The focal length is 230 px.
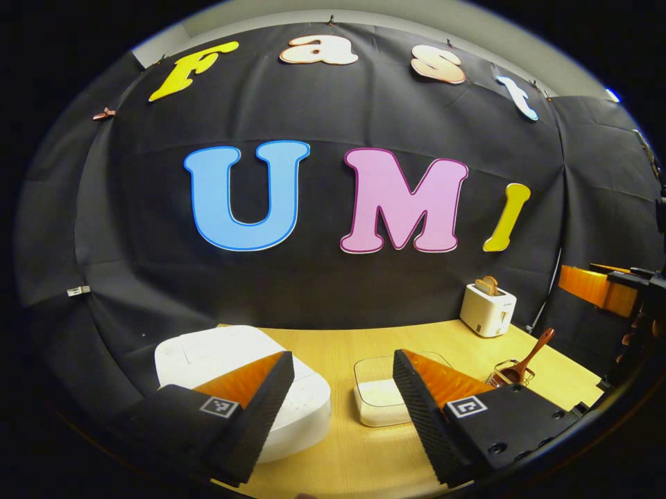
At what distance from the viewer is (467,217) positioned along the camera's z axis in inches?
22.73

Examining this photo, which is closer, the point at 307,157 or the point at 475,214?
the point at 307,157

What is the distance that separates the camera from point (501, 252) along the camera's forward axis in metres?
0.617

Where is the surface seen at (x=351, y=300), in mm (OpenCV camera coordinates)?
(56, 177, 661)

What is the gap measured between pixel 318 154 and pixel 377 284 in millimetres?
442

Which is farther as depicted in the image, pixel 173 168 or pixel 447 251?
pixel 447 251

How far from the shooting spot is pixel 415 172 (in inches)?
20.69

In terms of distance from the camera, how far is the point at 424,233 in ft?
1.920

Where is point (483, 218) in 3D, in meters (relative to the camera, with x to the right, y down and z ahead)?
(0.473, -0.116, 0.582)

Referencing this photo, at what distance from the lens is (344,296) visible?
653 mm

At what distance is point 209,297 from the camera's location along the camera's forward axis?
2.018ft

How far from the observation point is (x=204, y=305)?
62.6 centimetres

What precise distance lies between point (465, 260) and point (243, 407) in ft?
2.430

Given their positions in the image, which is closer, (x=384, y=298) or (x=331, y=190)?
(x=331, y=190)

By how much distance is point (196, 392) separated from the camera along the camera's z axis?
6.3cm

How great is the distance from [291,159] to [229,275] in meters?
0.398

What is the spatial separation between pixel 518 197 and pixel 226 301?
1.054 meters

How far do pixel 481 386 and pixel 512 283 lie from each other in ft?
2.772

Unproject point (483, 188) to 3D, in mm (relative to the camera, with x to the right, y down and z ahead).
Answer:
(462, -219, 549)

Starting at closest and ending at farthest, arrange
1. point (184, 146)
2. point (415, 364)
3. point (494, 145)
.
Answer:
point (415, 364)
point (184, 146)
point (494, 145)

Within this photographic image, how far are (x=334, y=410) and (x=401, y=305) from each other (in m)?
0.435

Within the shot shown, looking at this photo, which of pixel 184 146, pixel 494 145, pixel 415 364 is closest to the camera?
pixel 415 364

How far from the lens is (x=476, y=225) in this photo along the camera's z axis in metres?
0.588
